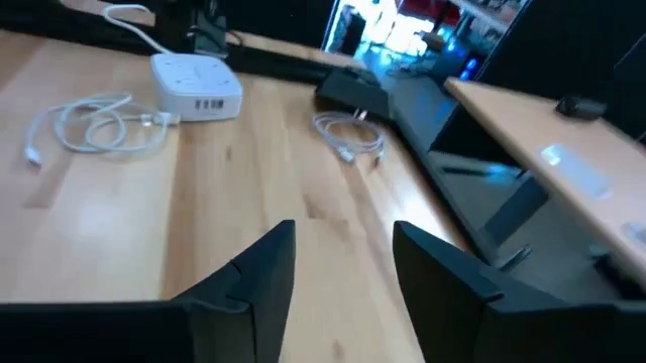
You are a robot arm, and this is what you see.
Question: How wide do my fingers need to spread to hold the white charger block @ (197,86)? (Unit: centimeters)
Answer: 10.4 centimeters

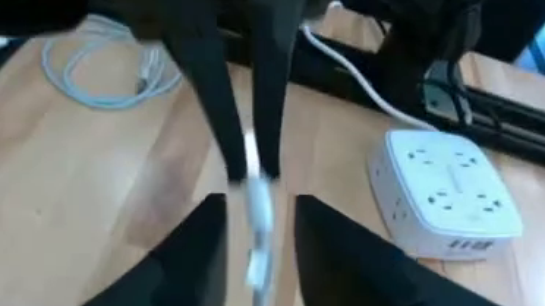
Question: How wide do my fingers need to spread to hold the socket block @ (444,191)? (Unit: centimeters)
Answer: 11.2 centimeters

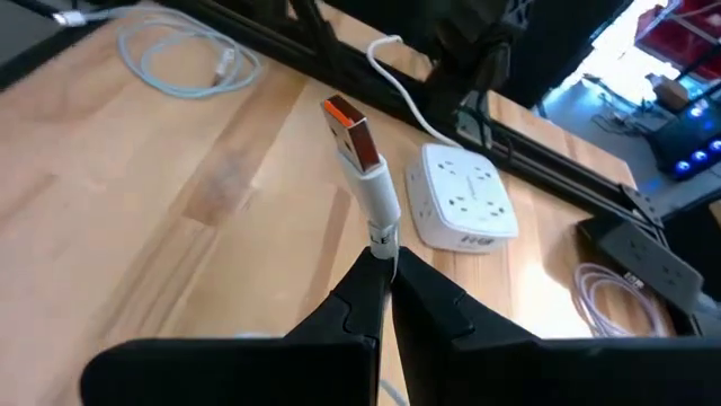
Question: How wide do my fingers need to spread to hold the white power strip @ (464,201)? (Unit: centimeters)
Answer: 10.8 centimeters

